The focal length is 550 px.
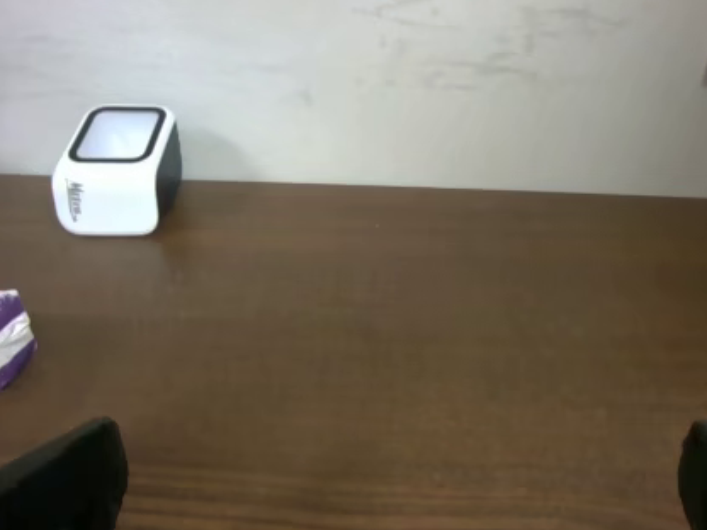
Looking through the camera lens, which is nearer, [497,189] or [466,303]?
[466,303]

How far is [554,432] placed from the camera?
31.9 cm

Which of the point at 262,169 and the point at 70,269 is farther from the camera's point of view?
the point at 262,169

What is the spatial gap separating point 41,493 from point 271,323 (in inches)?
13.08

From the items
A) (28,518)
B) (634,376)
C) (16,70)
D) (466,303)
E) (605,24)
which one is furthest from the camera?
(16,70)

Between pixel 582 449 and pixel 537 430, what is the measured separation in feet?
0.086

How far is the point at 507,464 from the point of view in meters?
0.299

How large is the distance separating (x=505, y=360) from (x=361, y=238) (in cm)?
20.0

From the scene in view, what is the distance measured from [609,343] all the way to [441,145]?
299 mm

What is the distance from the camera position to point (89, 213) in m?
0.511

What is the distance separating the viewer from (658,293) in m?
0.445

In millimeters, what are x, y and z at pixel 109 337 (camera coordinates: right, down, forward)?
(-169, 50, 399)

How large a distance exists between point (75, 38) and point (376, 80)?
12.09 inches

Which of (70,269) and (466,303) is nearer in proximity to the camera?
(466,303)

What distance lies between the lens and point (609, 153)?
1.944 ft

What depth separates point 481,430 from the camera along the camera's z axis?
32.1 centimetres

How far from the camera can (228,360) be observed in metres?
0.376

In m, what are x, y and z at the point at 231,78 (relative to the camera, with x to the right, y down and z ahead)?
(-0.126, -0.195, 0.581)

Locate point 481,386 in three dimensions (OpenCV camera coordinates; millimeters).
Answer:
(83, 78, 351)

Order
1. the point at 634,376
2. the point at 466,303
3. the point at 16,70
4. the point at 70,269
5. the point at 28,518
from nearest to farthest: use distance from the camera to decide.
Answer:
the point at 28,518 → the point at 634,376 → the point at 466,303 → the point at 70,269 → the point at 16,70

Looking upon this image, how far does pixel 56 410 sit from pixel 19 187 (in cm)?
37.8

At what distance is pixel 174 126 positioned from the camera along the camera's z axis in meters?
0.563

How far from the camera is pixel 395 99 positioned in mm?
578
